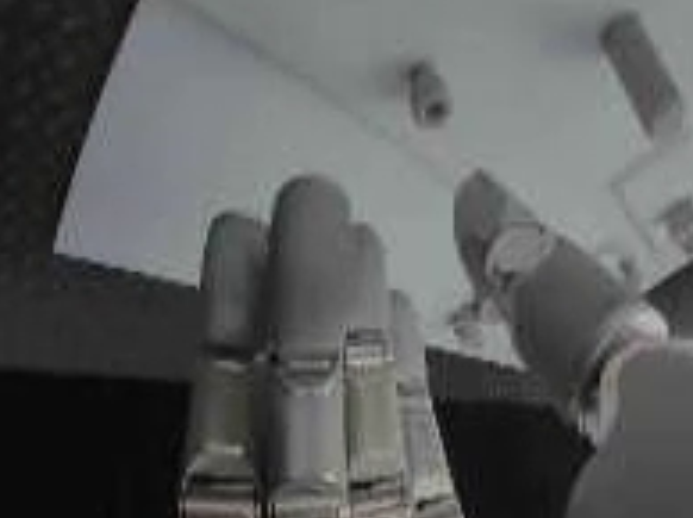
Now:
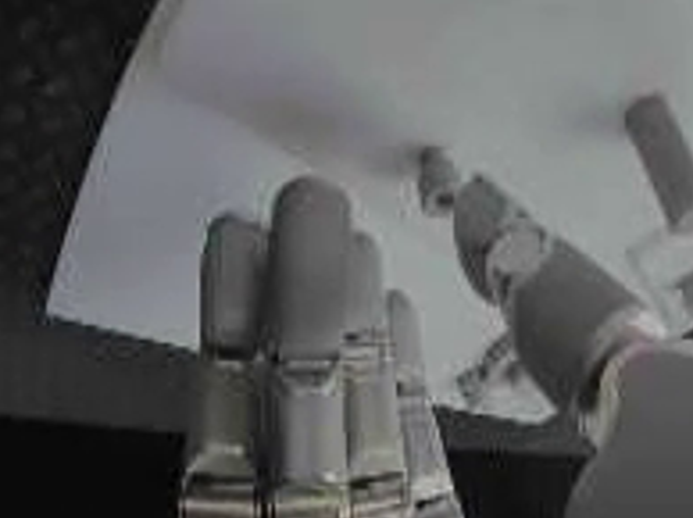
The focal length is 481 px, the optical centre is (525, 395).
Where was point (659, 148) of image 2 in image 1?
[635, 65]
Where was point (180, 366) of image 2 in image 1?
[181, 306]
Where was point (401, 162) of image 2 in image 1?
[394, 81]
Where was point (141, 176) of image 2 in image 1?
[149, 106]
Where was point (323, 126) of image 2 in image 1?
[321, 49]
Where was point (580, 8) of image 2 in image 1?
out of view
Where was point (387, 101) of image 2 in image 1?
[381, 24]
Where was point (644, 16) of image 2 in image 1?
out of view
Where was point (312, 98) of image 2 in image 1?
[312, 21]
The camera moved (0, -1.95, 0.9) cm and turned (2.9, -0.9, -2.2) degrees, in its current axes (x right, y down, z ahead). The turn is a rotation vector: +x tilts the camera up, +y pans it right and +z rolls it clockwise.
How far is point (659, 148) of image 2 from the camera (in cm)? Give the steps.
In image 1: (635, 65)
Lens distortion: too large to triangulate
Estimated depth ~ 14.3 cm
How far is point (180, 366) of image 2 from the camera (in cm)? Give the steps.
In image 1: (181, 306)
Lens distortion: too large to triangulate
Estimated depth ~ 19.8 cm
